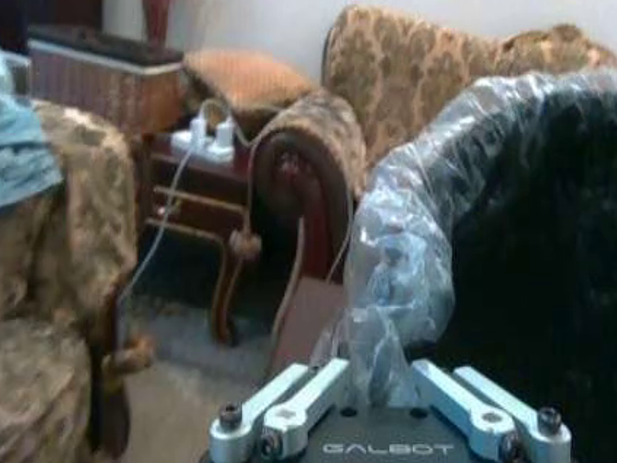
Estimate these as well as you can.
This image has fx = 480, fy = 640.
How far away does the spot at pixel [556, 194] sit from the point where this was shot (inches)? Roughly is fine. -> Somewhere near 9 in.
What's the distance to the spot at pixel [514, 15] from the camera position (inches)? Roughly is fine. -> Somewhere near 81 in.
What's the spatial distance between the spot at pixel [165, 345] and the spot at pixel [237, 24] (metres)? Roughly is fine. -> About 1.19 m, straight-line.
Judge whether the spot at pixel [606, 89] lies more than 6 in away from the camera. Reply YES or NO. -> YES.
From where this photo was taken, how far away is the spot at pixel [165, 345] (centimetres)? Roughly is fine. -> That's 173 cm.
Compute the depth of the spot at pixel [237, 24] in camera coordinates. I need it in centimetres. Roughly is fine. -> Its depth is about 227 cm.
